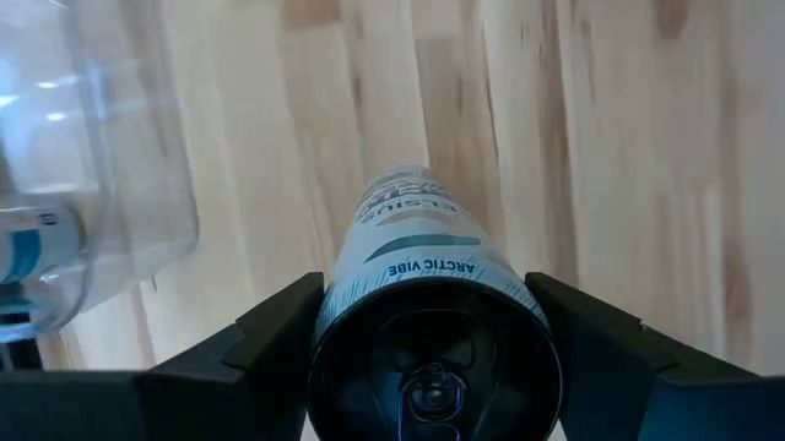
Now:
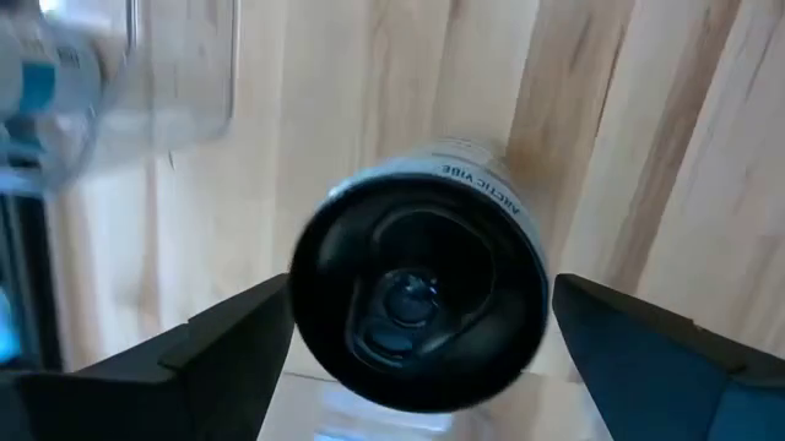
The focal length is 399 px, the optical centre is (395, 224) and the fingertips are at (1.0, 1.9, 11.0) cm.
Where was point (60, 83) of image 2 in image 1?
[45, 244]
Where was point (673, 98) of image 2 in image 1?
[543, 119]
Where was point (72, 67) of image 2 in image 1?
[53, 227]
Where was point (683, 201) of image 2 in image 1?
[583, 189]
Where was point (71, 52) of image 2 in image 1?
[50, 214]
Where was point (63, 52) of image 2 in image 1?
[43, 216]
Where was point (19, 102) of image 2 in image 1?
[10, 269]
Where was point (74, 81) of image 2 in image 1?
[56, 238]
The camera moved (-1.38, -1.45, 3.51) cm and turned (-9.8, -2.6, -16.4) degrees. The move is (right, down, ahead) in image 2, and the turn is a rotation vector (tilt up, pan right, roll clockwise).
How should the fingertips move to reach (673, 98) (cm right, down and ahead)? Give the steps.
In image 1: (543, 119)
Lens distortion: small
Without the rotation = (543, 119) rotated by (9.8, 2.6, 16.4) degrees = (608, 94)
Disparity in x = 608 - 673 = -65 px
Pixels from centre = 608 - 395 = 213 px
Depth = (focal length × move right - pixels from centre × move ahead) / disparity = (399 × (-1.38) - 213 × 3.51) / (-65) = (-550.62 - 747.63) / (-65) = -1298.25 / (-65) = 20.0 cm
Right of the camera ≈ 14.2 cm
Down from the camera ≈ -6.4 cm
Offset = (right, down, depth) - fingertips = (14.2, -6.4, 20.0) - (1.0, 1.9, 11.0) = (13.2, -8.3, 9.0) cm
Between the fingers? no
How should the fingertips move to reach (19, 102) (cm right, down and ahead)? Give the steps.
In image 1: (10, 269)
Lens distortion: small
Without the rotation = (10, 269) rotated by (9.8, 2.6, 16.4) degrees = (49, 96)
Disparity in x = 49 - 19 = 30 px
Pixels from centre = 49 - 395 = -346 px
Depth = (focal length × move right - pixels from centre × move ahead) / disparity = (399 × (-1.38) - (-346) × 3.51) / 30 = (-550.62 - (-1214.46)) / 30 = 663.84 / 30 = 22.1 cm
Right of the camera ≈ -21.1 cm
Down from the camera ≈ -6.8 cm
Offset = (right, down, depth) - fingertips = (-21.1, -6.8, 22.1) - (1.0, 1.9, 11.0) = (-22.1, -8.7, 11.1) cm
Between the fingers? no
